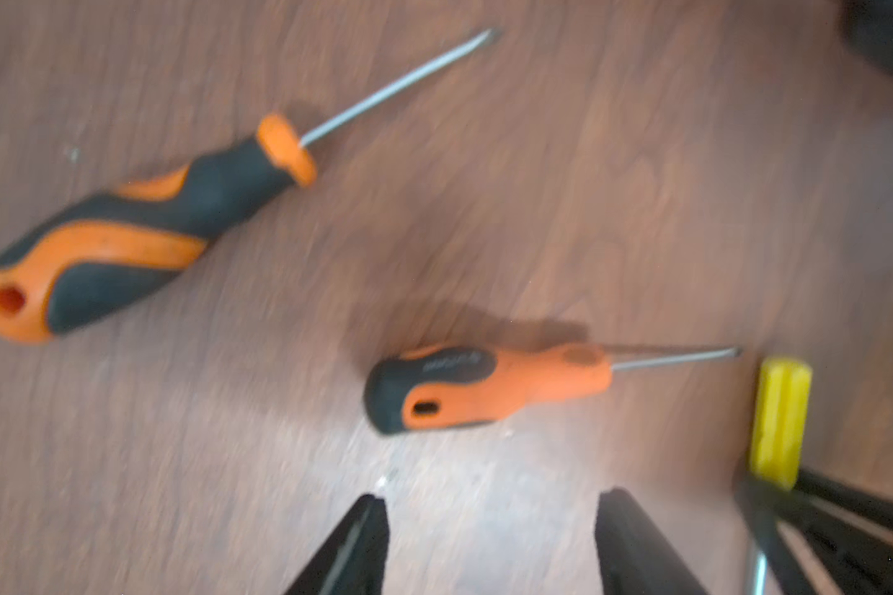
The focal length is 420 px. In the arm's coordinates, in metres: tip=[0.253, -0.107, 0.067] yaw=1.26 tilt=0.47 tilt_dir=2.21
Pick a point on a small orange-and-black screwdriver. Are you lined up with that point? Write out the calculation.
Small orange-and-black screwdriver: at (490, 383)
Where the gripper would land: (465, 435)
Error right in the picture ≈ 0.008 m
Error up in the picture ≈ 0.015 m
Picture right, in the arm's axes = (cos(yaw), sin(yaw)) = (cos(1.26), sin(1.26)) = (0.306, 0.952)
Picture up, in the arm's axes = (-sin(yaw), cos(yaw)) = (-0.952, 0.306)
Move = error right * picture right + error up * picture up = 0.008 * (0.306, 0.952) + 0.015 * (-0.952, 0.306) = (-0.012, 0.012) m
Goal = tip + move = (0.253, -0.107) + (-0.012, 0.012) = (0.241, -0.095) m
Length of the move = sqrt((-0.012)^2 + 0.012^2) = 0.017 m
Lined up (within 0.02 m)? 0.017 < 0.02, so yes
